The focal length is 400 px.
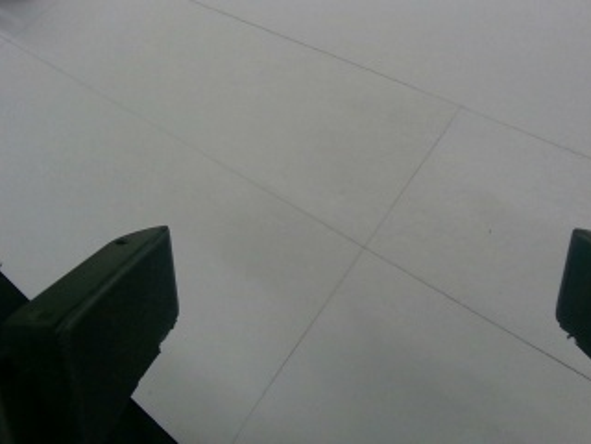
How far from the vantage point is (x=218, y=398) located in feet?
0.55

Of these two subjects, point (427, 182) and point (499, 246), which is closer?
point (499, 246)

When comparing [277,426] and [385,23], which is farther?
[385,23]

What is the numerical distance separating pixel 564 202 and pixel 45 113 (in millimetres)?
299

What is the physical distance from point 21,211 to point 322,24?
0.21 m

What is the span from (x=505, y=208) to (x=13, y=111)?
0.30 metres

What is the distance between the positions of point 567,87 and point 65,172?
27.7cm

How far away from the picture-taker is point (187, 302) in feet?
0.62

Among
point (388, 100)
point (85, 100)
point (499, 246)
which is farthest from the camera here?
point (85, 100)

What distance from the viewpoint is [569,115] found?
0.609 feet

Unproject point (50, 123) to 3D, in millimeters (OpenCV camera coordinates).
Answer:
(-151, -61, 260)

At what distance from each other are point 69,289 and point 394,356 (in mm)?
126

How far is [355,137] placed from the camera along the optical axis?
208 mm

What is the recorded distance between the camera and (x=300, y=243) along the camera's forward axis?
19.0 cm

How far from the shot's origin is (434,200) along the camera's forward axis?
7.21 inches

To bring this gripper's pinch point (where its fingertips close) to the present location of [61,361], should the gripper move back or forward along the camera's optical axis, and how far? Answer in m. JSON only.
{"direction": "back", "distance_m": 0.051}

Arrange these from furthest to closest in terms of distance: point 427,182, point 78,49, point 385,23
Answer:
point 78,49, point 385,23, point 427,182

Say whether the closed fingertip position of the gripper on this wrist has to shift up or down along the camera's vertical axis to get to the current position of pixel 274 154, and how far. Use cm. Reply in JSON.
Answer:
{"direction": "up", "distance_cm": 4.2}

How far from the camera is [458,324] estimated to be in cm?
15.8

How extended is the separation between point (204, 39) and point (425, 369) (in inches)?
9.25

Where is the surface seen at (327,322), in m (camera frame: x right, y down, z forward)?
(0.014, 0.043, 0.171)

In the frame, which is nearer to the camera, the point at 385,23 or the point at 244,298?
the point at 244,298

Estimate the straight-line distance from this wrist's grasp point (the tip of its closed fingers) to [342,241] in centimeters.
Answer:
7.4

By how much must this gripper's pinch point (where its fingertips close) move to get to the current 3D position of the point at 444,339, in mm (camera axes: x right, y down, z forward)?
(42, 41, 46)

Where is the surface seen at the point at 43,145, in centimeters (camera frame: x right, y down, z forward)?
(-15.1, -4.6, 25.3)

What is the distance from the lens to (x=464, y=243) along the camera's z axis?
17.2 centimetres

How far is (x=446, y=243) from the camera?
17.4 centimetres
